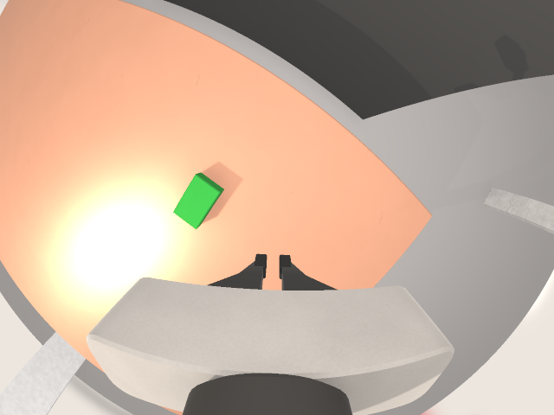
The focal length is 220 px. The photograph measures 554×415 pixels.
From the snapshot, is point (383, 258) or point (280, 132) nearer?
point (280, 132)

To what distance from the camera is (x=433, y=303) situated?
51.77 inches

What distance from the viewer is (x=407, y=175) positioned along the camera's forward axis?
1.08 m

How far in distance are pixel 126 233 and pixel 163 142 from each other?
0.15m

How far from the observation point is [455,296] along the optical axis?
131.7 cm

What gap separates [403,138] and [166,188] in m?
1.18

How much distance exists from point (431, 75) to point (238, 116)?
19.93 inches

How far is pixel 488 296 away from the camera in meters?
1.36

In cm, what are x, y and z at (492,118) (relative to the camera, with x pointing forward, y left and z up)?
(96.3, -156.2, 64.8)

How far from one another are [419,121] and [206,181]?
4.084 ft

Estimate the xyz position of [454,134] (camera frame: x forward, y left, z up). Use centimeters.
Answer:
(101.0, -109.8, 45.2)

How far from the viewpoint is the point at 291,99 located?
236mm

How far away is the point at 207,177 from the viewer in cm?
25.4

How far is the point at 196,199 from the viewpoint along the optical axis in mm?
243

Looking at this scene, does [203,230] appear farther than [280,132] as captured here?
Yes

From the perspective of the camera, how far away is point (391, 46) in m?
0.40

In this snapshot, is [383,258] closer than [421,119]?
Yes
